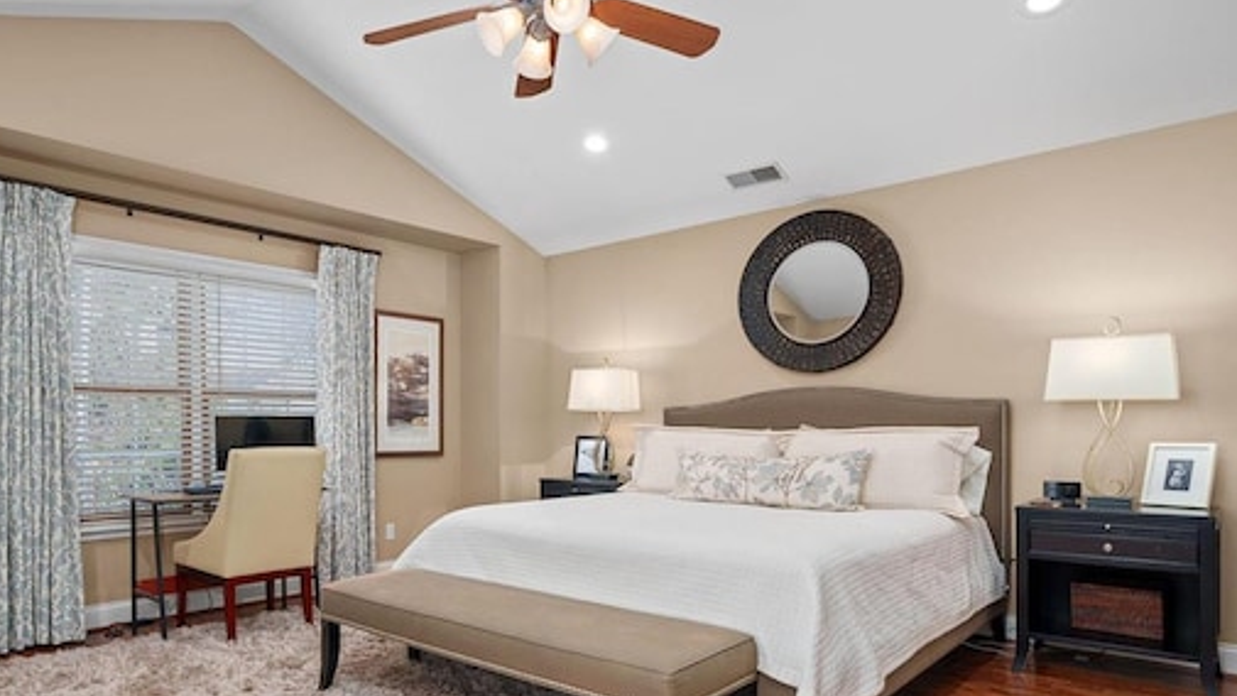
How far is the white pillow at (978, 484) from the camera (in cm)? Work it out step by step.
Edges: (981, 446), (970, 513)
True size ≈ 33.5 cm
Size in pixels = √((981 - 970)² + (513 - 446)²) = 68 px
Focal length ≈ 800 px
Distance from the camera = focal length × true size / size in pixels = 800 × 33.5 / 68 = 394.1 cm
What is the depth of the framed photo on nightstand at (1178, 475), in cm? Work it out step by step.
Edges: (1143, 476), (1215, 475)
True size ≈ 31.0 cm
Size in pixels = √((1215 - 1143)² + (476 - 475)²) = 72 px
Distance from the camera = focal length × true size / size in pixels = 800 × 31.0 / 72 = 344.4 cm
